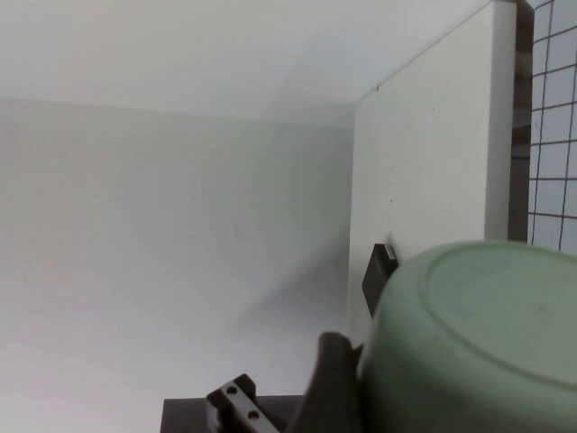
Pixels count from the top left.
The surface at (260, 177) has a depth from the camera of one hundred twenty-five centimetres.
The estimated depth of the surface at (261, 231) from the camera is one hundred twenty-four centimetres.
The surface at (313, 147) appears at a camera distance of one hundred twenty-eight centimetres.
Measured point to point, the surface at (260, 177) and the surface at (496, 60) are sixty-seven centimetres apart.
The estimated depth of the surface at (256, 85) from the camera is one hundred three centimetres.
